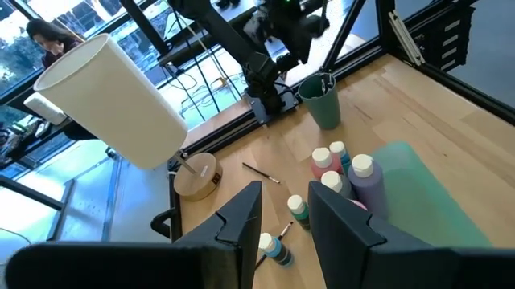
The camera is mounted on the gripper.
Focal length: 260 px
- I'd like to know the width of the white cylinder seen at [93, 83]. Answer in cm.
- 14.4cm
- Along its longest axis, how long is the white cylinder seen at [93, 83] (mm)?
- 279mm
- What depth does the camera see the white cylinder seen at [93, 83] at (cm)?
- 42.7cm
